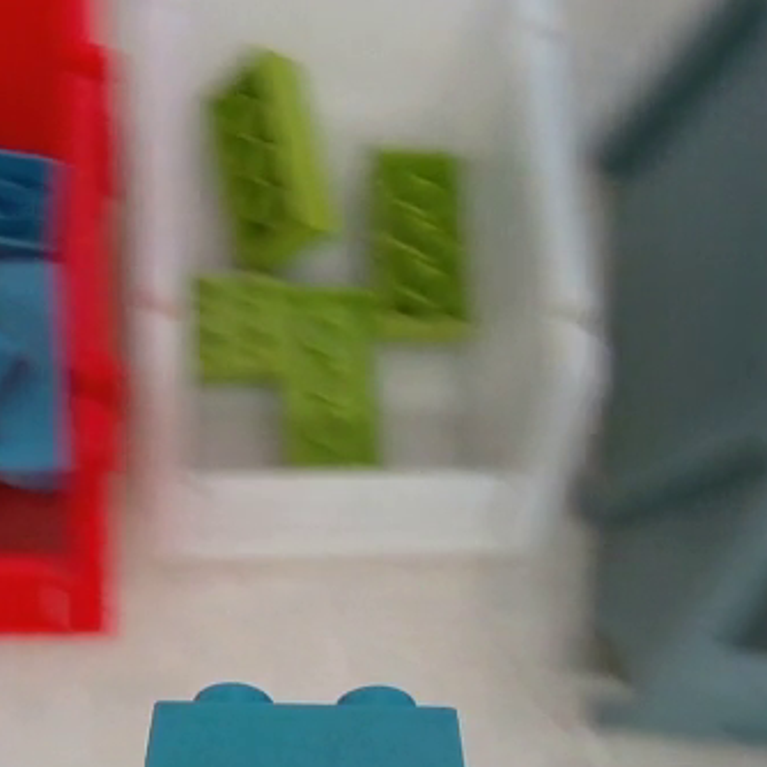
Of the grey bin at pixel [719, 616] and the green brick at pixel [267, 138], the one with the larger depth is the green brick.
The object referred to as the green brick at pixel [267, 138] is roughly 6.8 centimetres long.
The small green square lego at pixel [242, 306] and the grey bin at pixel [719, 616] sit about 16.6 centimetres from each other.
The white bin at pixel [419, 49] and the green brick at pixel [267, 138] are 6.1 centimetres apart.
